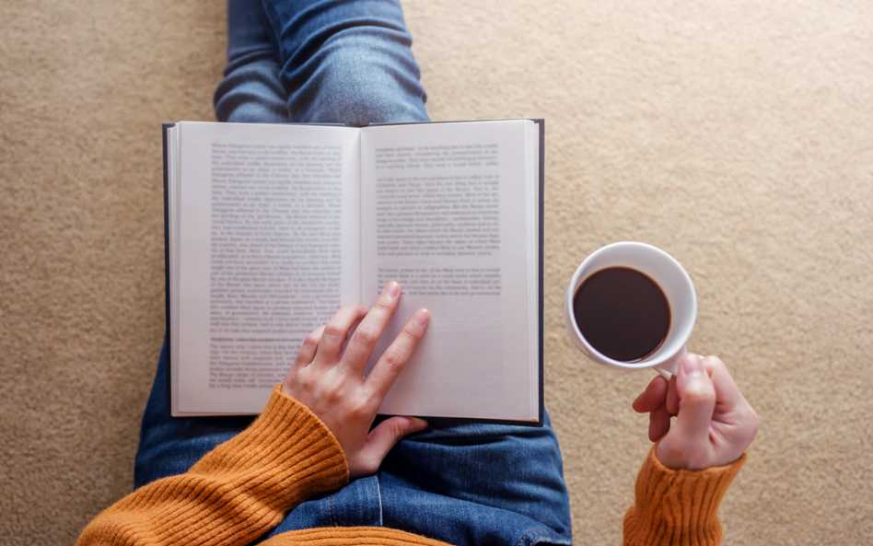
the white coffee cup at (667,284) - width: 8 cm
measured depth of the white coffee cup at (667,284): 38 cm
true width of the open book at (346,249): 28 cm
spatial distance the white coffee cup at (667,284) to the open book at (346,249): 23 cm
